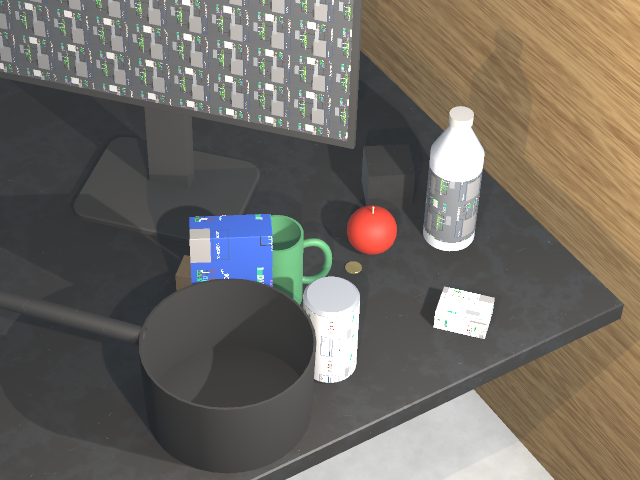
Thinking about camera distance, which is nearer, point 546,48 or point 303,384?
point 303,384

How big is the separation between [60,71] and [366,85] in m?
0.489

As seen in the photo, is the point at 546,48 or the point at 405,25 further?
the point at 405,25

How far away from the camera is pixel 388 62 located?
105.11 inches

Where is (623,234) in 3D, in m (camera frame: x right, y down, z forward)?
(0.435, -0.008, 2.247)

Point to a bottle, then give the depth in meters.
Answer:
[454, 184], 1.966 meters

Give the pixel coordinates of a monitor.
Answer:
(184, 78)

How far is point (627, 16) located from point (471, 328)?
0.475 metres

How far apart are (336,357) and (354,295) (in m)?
0.082

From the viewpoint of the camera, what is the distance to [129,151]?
7.087 ft

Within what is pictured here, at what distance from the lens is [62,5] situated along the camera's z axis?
1938 millimetres

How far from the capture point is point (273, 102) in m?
1.948

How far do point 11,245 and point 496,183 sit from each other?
65.6 cm

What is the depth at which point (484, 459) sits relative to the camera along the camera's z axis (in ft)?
8.923

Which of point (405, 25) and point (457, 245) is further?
point (405, 25)

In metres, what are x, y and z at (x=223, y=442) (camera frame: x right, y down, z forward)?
(-0.107, 0.224, 1.738)

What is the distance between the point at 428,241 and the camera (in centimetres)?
205.5

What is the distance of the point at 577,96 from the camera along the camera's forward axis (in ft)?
7.293

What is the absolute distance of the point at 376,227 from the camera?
1.997 metres
